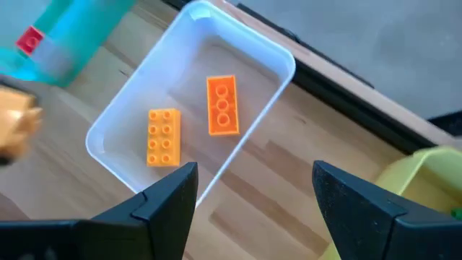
### From the camera's view, would pushing the yellow-orange block at (162, 152) on its left side make it slide toward the red block at (27, 42)? Format: JSON
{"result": "no"}

### If a gripper meant to grasp the rightmost of the yellow-orange block at (162, 152) or the red block at (27, 42) in the image slipped onto the other one, which did it end up grasping? Format: JSON
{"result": "the red block"}

### Would the NumPy slice img[:, img.shape[1] // 2:] include the part of the yellow bin at (422, 177)? Format: JSON
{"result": "yes"}

